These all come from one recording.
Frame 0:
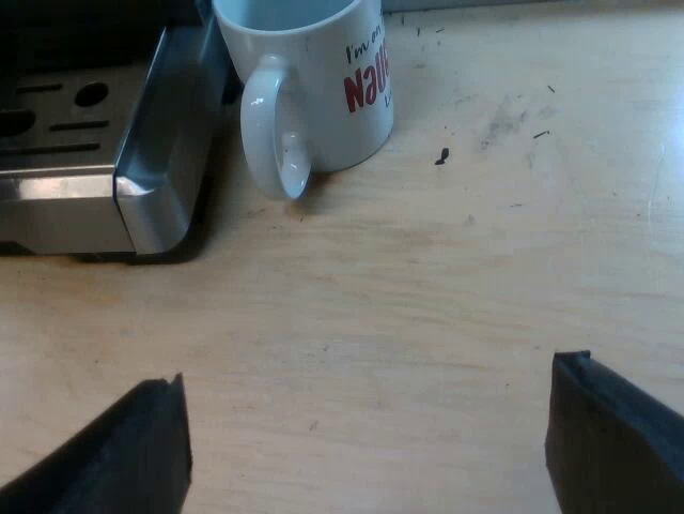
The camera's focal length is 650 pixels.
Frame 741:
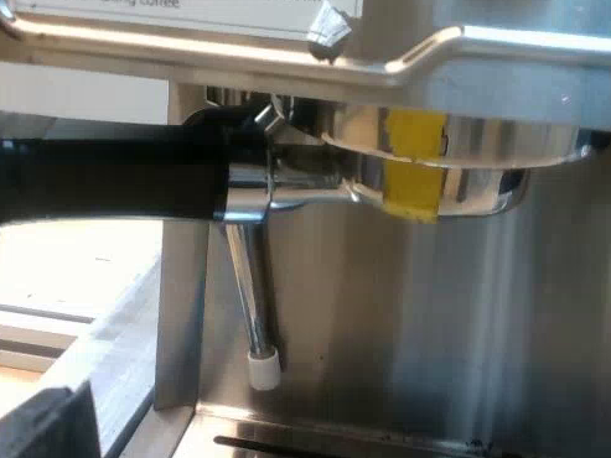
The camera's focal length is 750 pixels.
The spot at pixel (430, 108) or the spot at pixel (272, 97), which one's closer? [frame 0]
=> The spot at pixel (272, 97).
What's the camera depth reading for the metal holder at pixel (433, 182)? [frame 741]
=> 0.204 metres.
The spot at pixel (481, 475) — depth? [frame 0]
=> 0.265 metres.
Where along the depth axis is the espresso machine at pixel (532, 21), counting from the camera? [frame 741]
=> 0.139 metres.
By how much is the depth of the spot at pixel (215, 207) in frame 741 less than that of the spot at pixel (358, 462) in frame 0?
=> 0.056 metres.
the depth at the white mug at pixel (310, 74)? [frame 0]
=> 0.309 metres.
